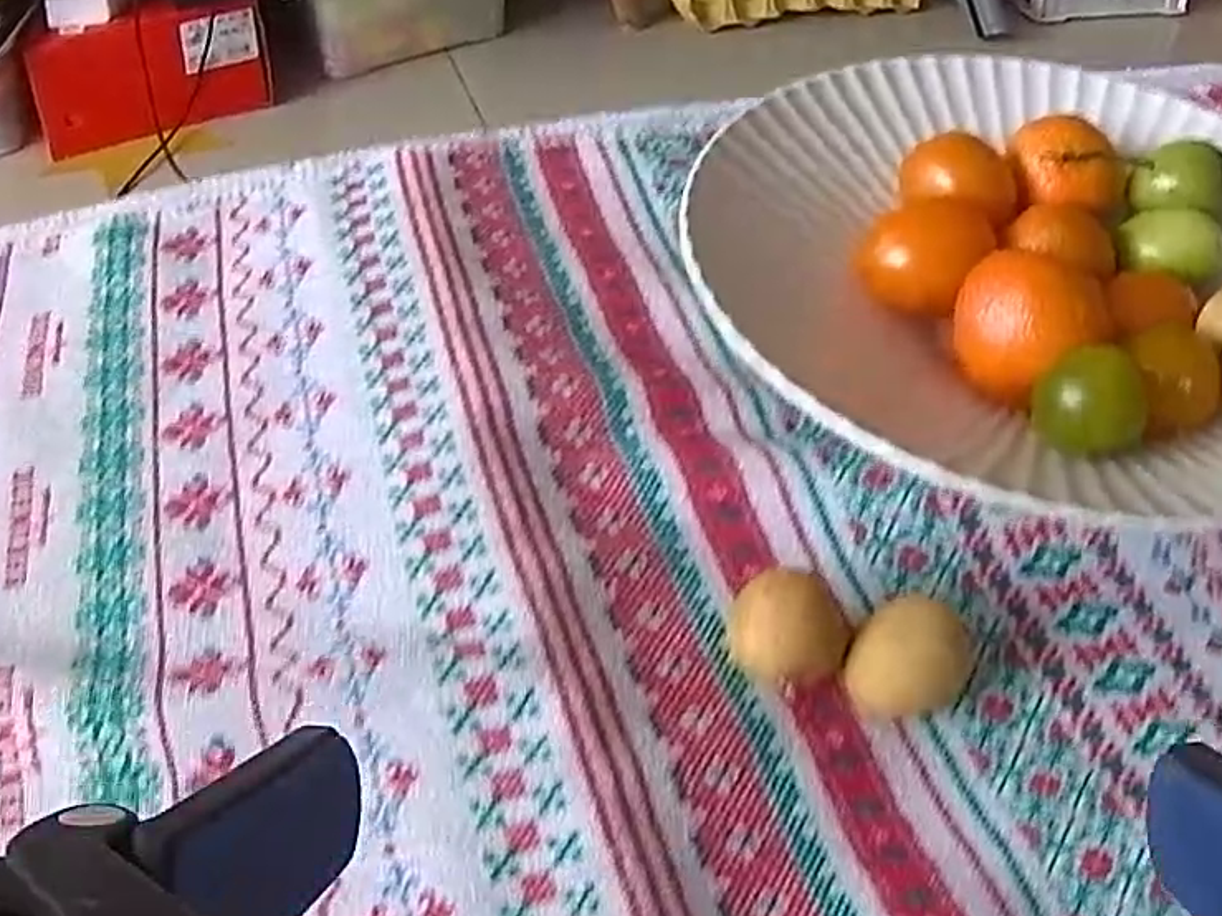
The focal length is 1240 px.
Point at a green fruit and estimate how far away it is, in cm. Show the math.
Location: (1088, 409)
Endpoints: (1032, 400), (1146, 400)
Apparent span = 1146 − 1032 = 114 px
Physical span ≈ 2.7 cm
Depth = focal length × physical span / apparent span = 1240 × 2.7 / 114 = 29.4 cm
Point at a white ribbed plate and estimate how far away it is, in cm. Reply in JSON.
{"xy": [794, 177], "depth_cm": 35.4}
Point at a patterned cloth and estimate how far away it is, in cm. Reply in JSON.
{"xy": [399, 453], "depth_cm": 29.3}
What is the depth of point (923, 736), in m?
0.26
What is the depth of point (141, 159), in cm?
100.9
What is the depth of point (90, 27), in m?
0.95
